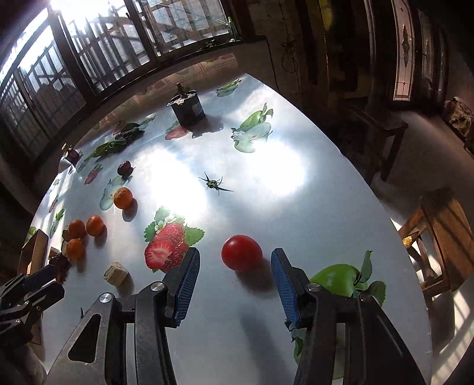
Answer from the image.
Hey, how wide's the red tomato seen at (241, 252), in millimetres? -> 32 millimetres
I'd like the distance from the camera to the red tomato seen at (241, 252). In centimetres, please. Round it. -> 13 centimetres
